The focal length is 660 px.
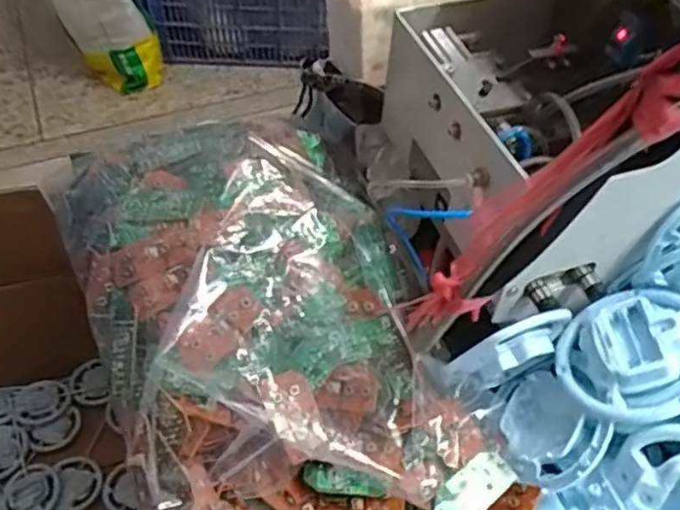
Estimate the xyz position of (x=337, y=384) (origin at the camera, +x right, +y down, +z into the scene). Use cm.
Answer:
(-0.2, 8.9, 45.3)

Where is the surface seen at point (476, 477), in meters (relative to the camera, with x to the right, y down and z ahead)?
(0.092, 0.151, 0.442)

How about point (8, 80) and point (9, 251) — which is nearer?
point (9, 251)

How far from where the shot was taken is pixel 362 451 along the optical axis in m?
0.447

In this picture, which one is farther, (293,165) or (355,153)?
(355,153)

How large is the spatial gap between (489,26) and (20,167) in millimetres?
1494

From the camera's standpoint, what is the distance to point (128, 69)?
6.101ft

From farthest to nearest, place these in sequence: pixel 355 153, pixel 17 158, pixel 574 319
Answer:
1. pixel 17 158
2. pixel 355 153
3. pixel 574 319

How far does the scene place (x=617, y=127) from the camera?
234 mm

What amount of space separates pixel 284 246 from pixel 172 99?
1.627 m

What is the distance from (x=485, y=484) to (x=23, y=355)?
1.095m

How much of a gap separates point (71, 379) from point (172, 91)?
949 mm

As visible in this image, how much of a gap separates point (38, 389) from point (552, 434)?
1123mm

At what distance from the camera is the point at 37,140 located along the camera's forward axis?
70.13 inches

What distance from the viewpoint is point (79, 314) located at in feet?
4.129

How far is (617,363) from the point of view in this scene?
42.7 cm

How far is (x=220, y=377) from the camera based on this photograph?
0.448 m

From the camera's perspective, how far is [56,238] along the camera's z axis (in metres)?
1.095

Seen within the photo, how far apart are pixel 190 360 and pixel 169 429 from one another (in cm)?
4.7

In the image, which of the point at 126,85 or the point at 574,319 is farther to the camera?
the point at 126,85

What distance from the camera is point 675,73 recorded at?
212mm

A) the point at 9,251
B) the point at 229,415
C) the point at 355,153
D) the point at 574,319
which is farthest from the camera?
the point at 9,251

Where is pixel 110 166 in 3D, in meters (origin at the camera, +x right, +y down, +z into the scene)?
(-0.192, -0.074, 0.564)
